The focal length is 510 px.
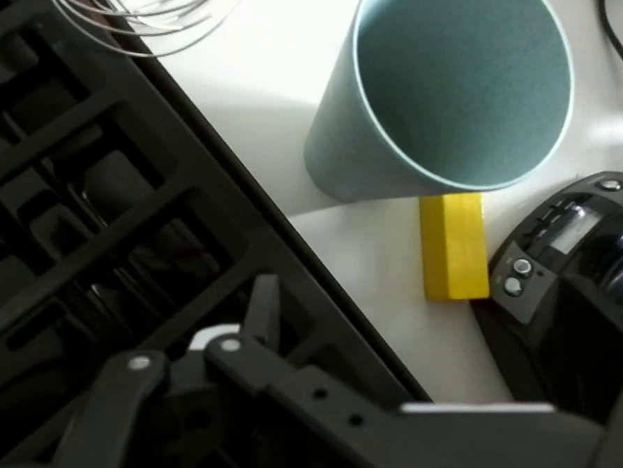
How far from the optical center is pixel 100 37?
0.799 feet

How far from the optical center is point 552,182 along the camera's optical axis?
0.342 m

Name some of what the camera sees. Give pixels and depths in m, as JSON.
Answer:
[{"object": "yellow block", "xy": [457, 246], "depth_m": 0.290}, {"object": "cup", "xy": [444, 92], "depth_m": 0.227}]

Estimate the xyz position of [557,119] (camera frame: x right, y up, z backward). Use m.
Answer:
(0.084, 0.039, -0.173)

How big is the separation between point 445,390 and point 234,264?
0.505 feet

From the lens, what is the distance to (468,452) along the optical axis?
0.275 ft

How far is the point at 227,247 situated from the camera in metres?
0.252

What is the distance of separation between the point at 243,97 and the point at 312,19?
6.5 cm

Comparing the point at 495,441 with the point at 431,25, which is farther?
the point at 431,25

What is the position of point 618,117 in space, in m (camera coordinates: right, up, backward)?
(0.219, 0.083, -0.361)

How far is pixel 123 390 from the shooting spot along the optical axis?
0.100 meters

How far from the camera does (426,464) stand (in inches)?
2.84

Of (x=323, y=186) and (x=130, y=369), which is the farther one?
(x=323, y=186)

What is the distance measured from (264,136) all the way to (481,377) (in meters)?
0.198

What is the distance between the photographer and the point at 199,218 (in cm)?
25.1

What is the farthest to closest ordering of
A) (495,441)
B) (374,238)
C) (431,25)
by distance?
(374,238) > (431,25) > (495,441)

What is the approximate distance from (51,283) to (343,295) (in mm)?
150

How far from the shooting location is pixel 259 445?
102 mm
